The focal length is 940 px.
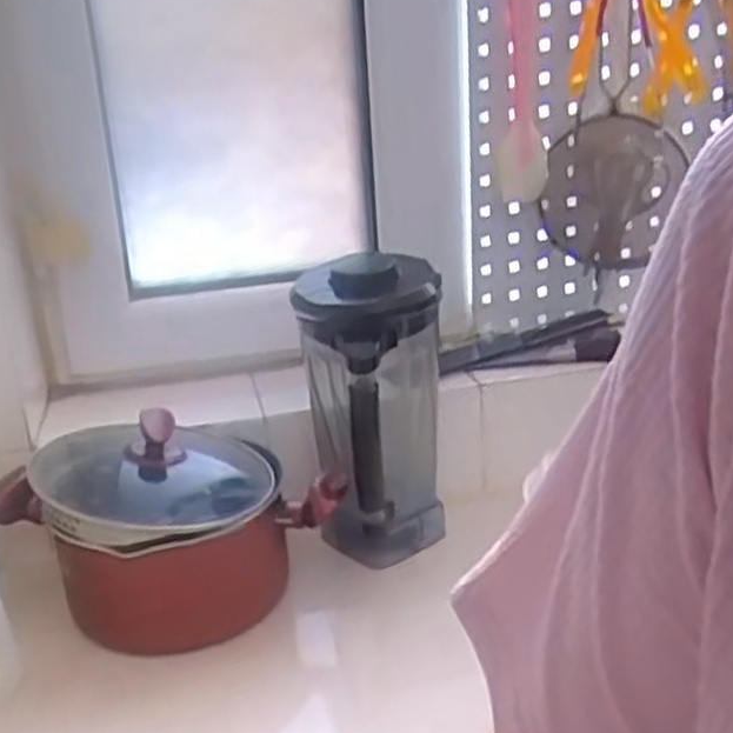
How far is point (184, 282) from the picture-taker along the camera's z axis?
1216 millimetres

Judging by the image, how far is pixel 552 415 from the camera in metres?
1.148

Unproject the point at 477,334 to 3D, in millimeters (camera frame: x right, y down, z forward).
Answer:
(146, -42, 1246)

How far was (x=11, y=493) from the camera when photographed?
0.933 meters

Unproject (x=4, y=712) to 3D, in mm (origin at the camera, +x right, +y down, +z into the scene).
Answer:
(-321, 307, 816)

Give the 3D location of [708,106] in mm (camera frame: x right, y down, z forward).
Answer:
(413, -314, 1153)

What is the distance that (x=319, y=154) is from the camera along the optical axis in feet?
4.061

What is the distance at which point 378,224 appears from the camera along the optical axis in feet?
3.805

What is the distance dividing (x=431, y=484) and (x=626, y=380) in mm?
777

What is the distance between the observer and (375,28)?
1014 millimetres

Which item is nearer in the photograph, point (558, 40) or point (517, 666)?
point (517, 666)

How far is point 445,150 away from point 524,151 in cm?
10.3

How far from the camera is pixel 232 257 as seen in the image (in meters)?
1.242

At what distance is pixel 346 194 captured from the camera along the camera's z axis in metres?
1.296

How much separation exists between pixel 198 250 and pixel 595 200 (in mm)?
502

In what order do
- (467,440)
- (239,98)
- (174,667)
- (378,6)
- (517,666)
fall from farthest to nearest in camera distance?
(239,98)
(467,440)
(378,6)
(174,667)
(517,666)

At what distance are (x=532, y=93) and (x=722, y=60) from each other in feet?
0.783

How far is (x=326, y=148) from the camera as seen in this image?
124.0cm

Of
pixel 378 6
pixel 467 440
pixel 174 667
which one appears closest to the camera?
pixel 174 667

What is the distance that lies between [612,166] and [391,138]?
26.8cm

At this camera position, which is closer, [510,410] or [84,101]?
[84,101]

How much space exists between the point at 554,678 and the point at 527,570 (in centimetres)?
3.9

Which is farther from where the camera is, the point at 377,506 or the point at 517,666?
the point at 377,506
